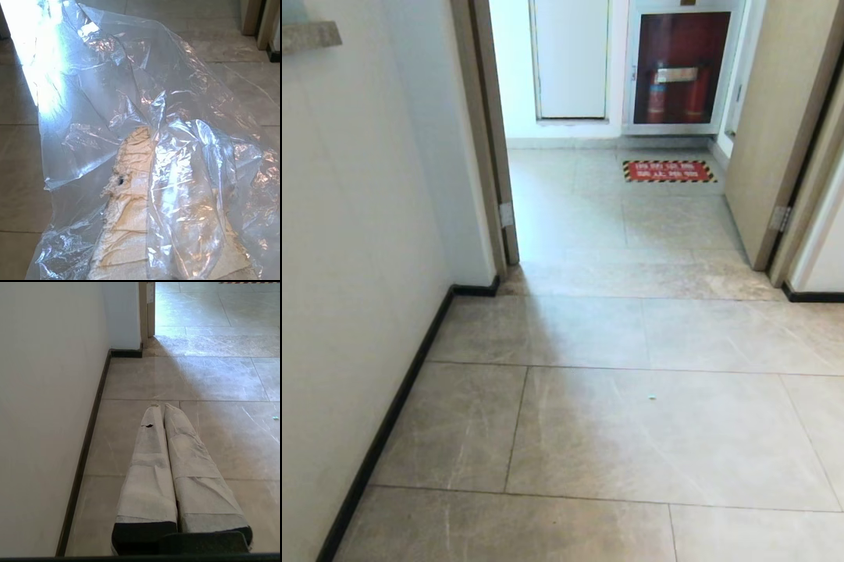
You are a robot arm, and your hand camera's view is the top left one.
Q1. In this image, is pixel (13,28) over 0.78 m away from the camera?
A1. Yes.

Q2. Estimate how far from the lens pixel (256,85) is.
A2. 1.26 m.

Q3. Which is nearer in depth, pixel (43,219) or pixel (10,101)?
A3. Pixel (43,219).

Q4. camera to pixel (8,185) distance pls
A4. 0.97 m.

